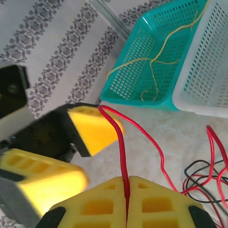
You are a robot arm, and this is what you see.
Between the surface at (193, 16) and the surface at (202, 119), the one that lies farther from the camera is the surface at (193, 16).
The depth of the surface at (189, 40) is 43 cm.
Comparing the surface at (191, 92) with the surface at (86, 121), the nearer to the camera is the surface at (86, 121).
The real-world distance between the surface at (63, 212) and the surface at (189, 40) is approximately 46 cm.
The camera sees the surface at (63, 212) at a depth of 6 cm.
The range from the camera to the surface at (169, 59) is 60 cm.
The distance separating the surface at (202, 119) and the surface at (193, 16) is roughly 32 cm.
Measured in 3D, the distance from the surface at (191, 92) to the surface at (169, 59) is 24 cm.
